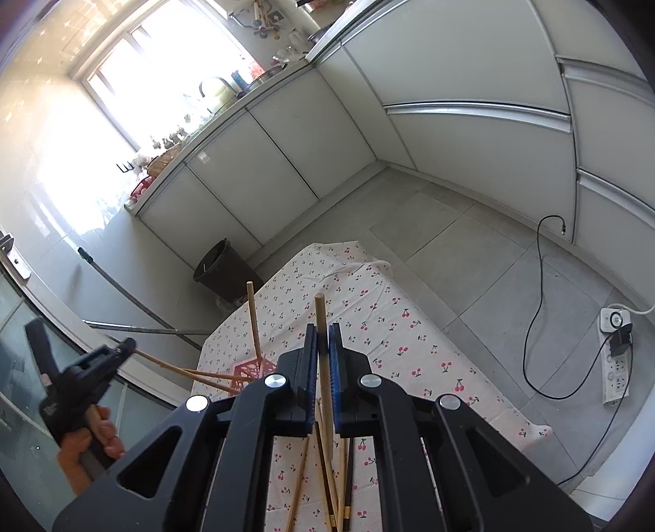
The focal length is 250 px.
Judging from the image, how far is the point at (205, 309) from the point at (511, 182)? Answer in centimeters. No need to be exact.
138 centimeters.
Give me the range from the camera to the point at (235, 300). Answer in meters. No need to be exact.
1.18 meters.
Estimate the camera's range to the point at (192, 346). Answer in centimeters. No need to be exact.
94 centimeters.
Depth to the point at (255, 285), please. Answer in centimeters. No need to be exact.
123 centimeters.
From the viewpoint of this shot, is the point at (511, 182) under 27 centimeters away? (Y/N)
N.
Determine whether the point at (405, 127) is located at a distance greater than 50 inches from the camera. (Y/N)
N.
